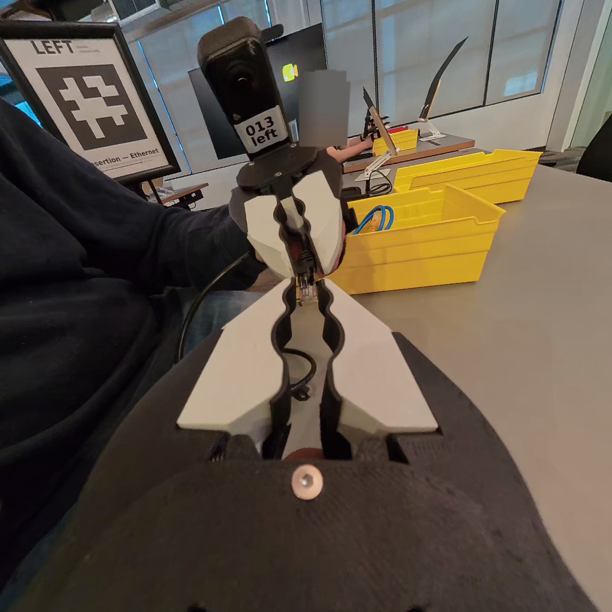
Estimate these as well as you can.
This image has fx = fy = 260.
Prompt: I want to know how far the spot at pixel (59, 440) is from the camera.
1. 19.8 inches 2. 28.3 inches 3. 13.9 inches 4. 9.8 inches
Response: 4

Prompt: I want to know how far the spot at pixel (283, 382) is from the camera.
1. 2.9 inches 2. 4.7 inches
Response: 1

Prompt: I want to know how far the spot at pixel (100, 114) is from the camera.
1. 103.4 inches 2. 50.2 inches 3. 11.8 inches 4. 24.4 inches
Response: 4

